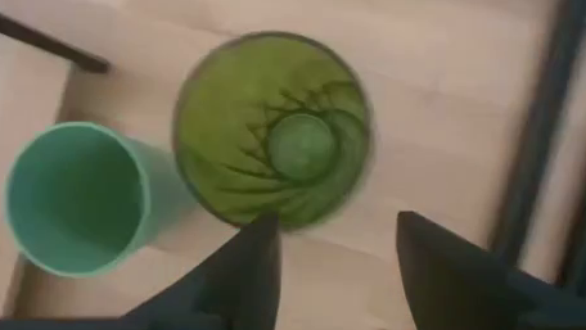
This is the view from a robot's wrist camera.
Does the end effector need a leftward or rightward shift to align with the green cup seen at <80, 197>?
left
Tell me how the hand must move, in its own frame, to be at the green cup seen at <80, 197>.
left 16.5 centimetres / down 6.4 centimetres / forward 16.8 centimetres
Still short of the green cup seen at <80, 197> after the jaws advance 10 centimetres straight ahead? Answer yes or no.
yes
